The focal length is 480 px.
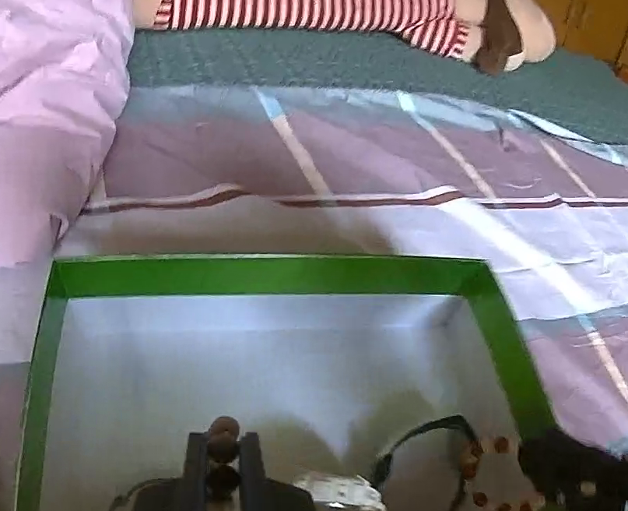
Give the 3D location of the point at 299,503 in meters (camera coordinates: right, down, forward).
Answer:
(-0.001, 0.048, 0.085)

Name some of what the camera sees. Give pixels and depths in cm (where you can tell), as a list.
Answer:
- dark brown bead bracelet (222, 432)
- green-walled box (266, 278): 28.3 cm

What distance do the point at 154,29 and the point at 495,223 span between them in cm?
57.0

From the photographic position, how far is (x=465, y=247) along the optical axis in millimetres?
433

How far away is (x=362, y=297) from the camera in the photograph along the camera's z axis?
1.023ft

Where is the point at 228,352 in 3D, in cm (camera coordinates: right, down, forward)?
(-5.5, 6.2, 30.0)

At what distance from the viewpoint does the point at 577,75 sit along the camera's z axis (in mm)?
1031

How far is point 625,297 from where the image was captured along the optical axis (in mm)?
447

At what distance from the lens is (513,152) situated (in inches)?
23.45

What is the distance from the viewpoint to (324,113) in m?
0.549

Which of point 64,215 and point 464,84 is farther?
point 464,84

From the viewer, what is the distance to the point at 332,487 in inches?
8.52

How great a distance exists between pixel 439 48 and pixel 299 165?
0.520 metres

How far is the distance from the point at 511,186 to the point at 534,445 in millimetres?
410

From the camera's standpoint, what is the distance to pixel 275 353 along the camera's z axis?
30.8 centimetres

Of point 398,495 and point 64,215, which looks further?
point 64,215

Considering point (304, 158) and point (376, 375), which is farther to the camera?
point (304, 158)

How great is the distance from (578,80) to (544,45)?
0.663 ft
